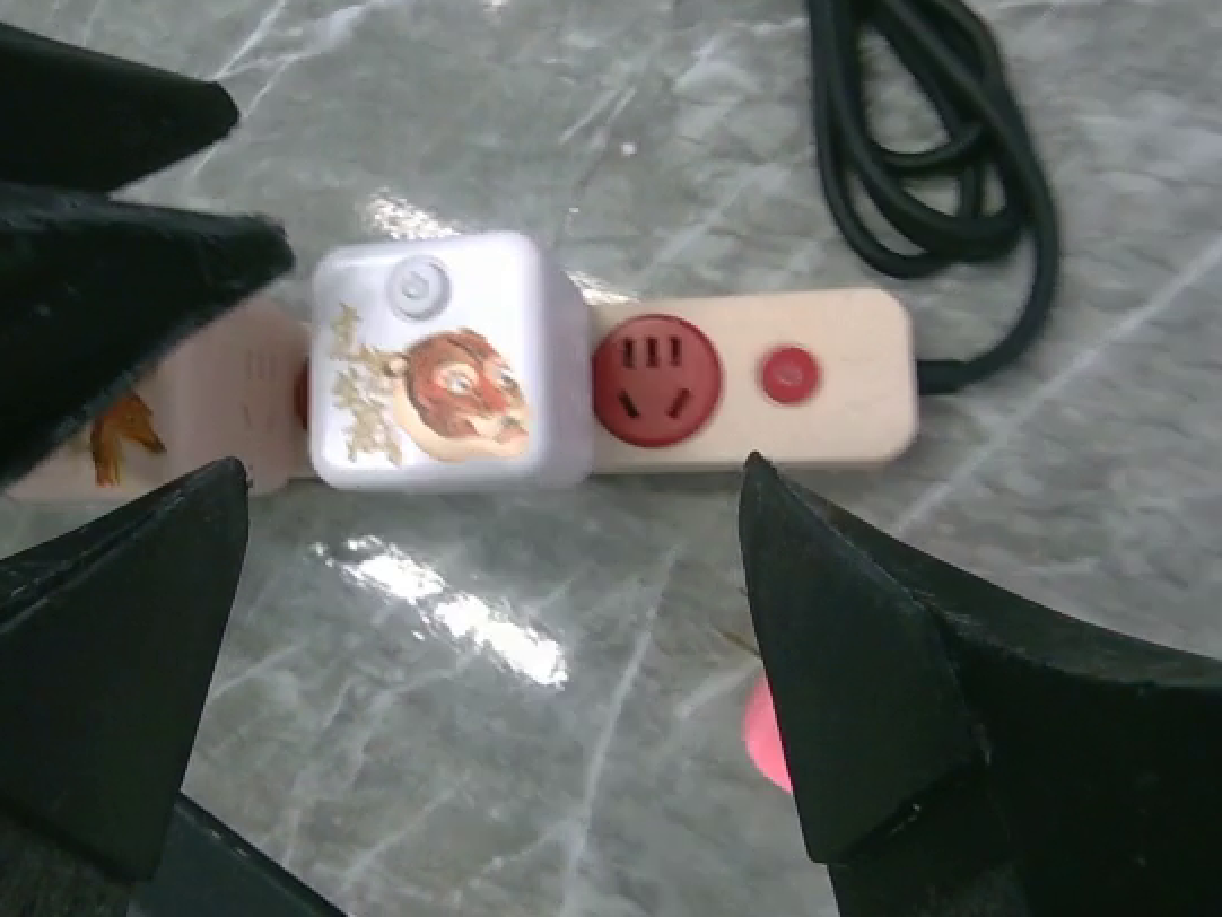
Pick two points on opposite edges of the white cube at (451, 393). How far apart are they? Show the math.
Actual span ~ 5.6 cm
Endpoints: (451, 238), (451, 491)
Apparent span = 491 - 238 = 253 px
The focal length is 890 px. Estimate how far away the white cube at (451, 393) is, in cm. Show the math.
Depth = focal length * actual span / apparent span = 890 * 5.6 / 253 = 19.7 cm
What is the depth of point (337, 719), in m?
0.28
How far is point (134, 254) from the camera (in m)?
0.17
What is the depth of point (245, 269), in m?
0.18
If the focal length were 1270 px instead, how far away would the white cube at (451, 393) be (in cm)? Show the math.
Depth = focal length * actual span / apparent span = 1270 * 5.6 / 253 = 28.1 cm
